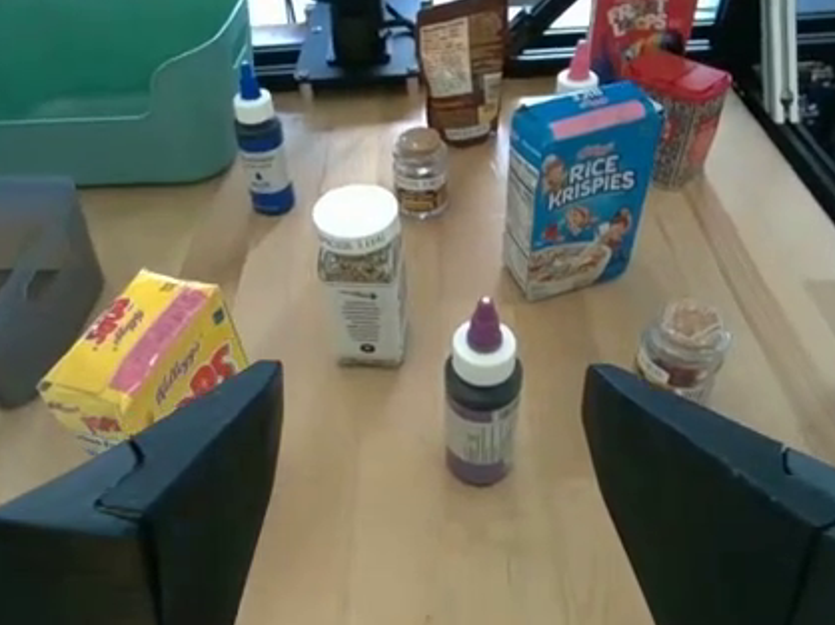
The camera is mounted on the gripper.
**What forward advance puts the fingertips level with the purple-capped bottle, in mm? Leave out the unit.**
151

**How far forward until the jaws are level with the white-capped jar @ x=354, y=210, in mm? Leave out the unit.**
234

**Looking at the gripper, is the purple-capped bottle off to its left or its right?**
right

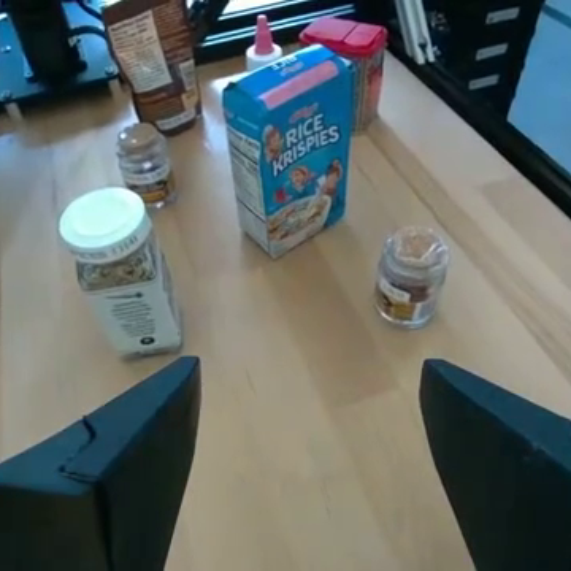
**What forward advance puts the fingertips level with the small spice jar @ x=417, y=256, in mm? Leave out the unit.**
192

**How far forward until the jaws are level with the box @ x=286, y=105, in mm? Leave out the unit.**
218

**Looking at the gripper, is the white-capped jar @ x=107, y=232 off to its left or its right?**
left

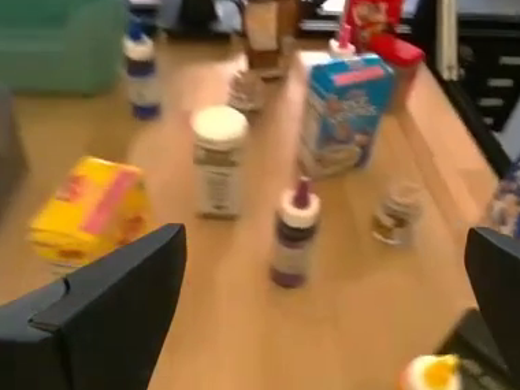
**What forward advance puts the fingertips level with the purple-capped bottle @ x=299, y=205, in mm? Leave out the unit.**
206

